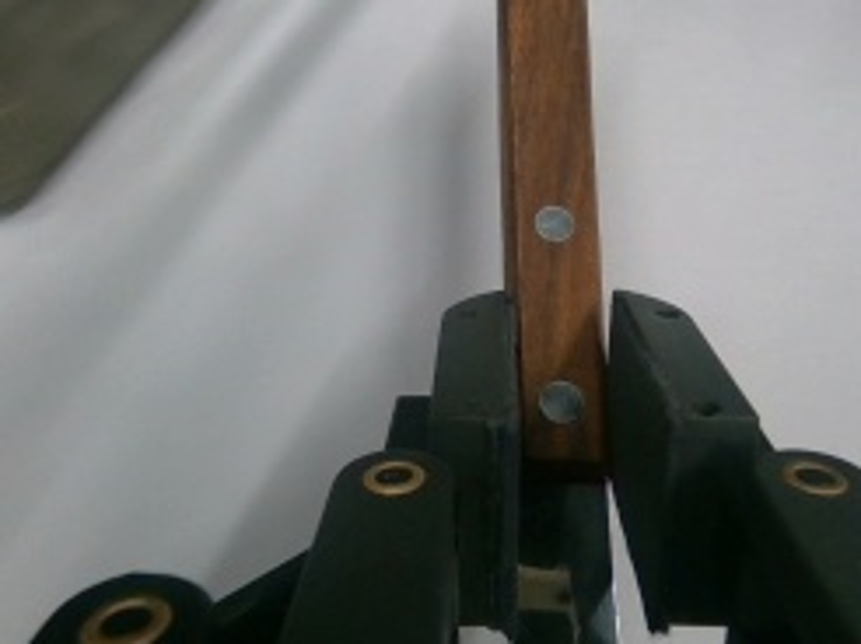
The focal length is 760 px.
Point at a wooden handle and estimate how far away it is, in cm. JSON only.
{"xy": [547, 194], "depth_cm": 9.9}
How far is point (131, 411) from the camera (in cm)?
13.1
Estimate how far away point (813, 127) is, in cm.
18.0
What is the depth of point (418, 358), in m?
0.14
